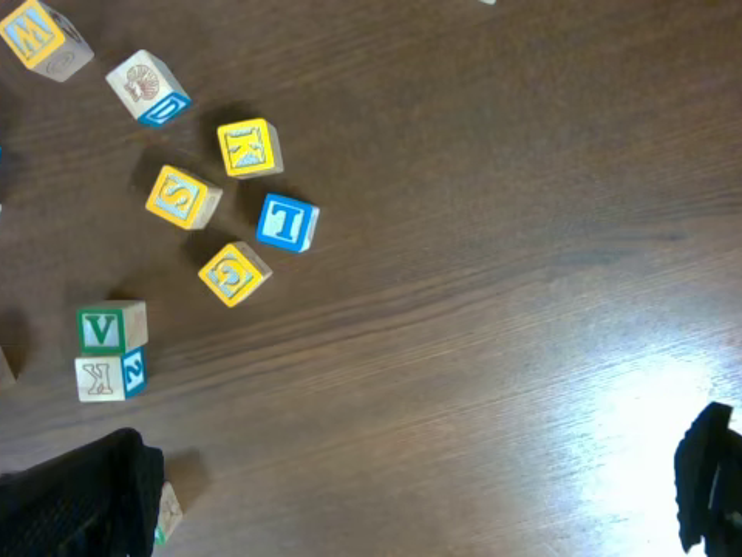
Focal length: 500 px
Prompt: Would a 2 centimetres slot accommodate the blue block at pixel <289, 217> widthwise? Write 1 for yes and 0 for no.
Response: 0

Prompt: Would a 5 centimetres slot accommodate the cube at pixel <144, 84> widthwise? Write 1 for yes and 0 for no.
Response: 1

